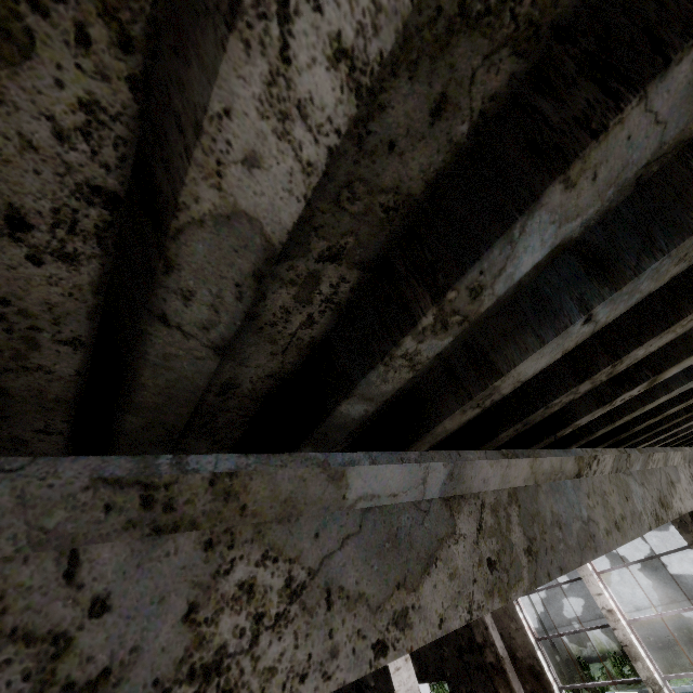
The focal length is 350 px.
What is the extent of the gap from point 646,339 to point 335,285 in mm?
1221

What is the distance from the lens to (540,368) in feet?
3.91

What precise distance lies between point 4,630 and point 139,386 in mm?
378

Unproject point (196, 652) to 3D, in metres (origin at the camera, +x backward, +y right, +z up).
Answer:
(-0.56, -0.24, -0.50)

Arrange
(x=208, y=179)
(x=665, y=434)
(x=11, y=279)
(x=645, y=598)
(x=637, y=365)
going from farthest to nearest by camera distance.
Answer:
(x=645, y=598)
(x=665, y=434)
(x=637, y=365)
(x=11, y=279)
(x=208, y=179)

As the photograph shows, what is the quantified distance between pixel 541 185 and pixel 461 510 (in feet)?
2.93

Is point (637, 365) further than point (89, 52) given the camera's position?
Yes

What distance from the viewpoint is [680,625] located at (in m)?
12.4

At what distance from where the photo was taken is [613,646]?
45.2 feet

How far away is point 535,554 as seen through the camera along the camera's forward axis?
1199 mm

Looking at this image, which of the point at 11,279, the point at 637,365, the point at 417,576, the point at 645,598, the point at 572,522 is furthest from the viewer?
the point at 645,598

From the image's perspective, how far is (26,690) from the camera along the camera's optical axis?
45 cm

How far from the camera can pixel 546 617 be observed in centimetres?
1576

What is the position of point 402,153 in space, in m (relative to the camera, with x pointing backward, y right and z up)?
(-0.65, 0.10, 0.36)

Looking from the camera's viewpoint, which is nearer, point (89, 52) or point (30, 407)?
point (89, 52)

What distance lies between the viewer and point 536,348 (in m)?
1.08

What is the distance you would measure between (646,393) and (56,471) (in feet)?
8.83

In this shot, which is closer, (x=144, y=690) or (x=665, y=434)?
(x=144, y=690)

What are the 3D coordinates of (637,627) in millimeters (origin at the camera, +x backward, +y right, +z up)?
(-13320, 11177, -10802)

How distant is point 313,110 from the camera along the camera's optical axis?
1.35 feet

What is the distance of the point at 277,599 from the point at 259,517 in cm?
15

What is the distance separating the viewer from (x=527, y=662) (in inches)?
289

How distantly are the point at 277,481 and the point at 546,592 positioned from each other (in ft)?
68.8
